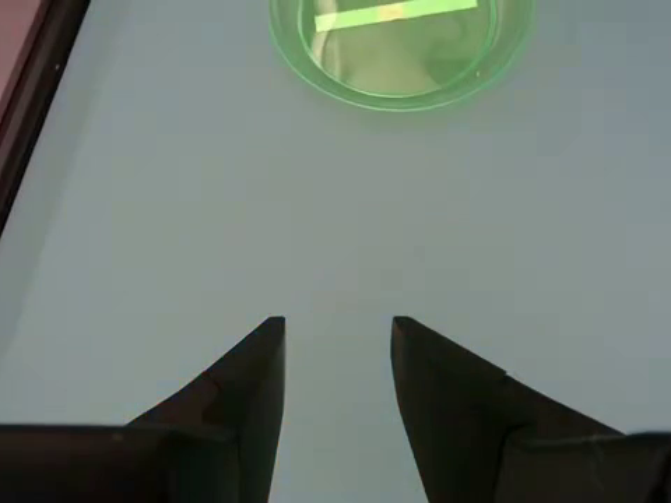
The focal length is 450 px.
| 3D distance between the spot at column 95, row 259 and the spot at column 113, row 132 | 80mm |
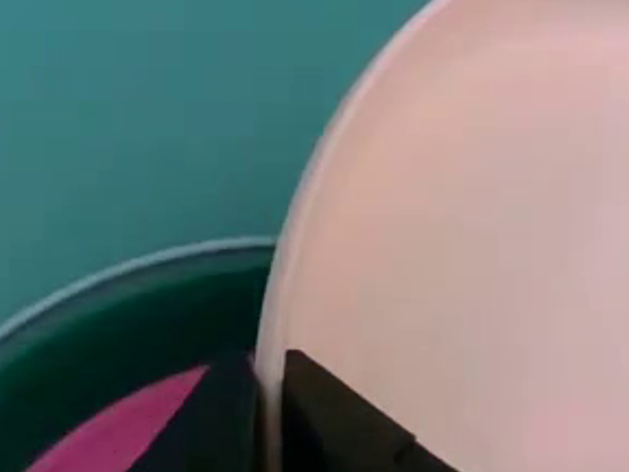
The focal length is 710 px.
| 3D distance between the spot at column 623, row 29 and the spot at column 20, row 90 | 154mm |
